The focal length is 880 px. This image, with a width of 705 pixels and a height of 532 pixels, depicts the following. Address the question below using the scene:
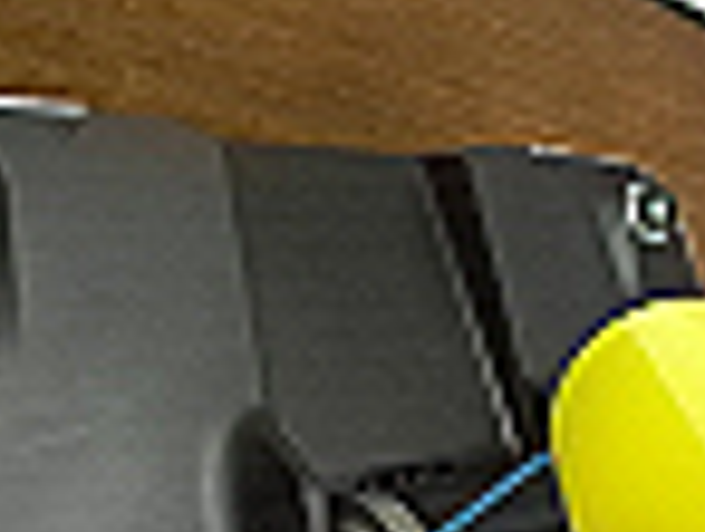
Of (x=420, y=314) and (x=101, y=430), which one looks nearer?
(x=101, y=430)

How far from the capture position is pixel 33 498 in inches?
17.34

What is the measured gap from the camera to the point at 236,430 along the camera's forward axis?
48.0 centimetres

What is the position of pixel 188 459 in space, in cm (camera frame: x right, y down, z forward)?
(-8.3, 10.0, 46.7)

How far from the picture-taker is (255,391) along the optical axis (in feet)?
1.62

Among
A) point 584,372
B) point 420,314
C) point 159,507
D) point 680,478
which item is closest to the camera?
point 680,478

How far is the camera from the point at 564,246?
0.67m

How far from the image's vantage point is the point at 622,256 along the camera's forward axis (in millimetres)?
699

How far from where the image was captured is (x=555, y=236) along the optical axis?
671 millimetres

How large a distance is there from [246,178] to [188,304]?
0.490 ft

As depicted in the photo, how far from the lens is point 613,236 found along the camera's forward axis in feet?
2.29

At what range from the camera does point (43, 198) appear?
491 mm

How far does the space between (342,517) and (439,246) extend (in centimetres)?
28.2

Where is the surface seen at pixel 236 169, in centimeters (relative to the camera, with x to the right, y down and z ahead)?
(-7.8, -6.7, 61.8)

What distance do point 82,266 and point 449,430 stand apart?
258 mm

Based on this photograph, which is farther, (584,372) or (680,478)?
(584,372)

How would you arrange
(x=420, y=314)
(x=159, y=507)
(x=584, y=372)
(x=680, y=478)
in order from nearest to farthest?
1. (x=680, y=478)
2. (x=584, y=372)
3. (x=159, y=507)
4. (x=420, y=314)

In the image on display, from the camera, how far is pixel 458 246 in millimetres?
656

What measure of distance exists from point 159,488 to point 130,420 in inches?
1.47

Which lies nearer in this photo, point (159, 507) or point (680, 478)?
point (680, 478)

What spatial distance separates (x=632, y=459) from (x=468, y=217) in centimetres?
49.5

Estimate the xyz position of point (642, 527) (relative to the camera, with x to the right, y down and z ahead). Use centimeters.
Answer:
(5.2, 4.7, 15.1)

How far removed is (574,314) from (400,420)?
0.17m
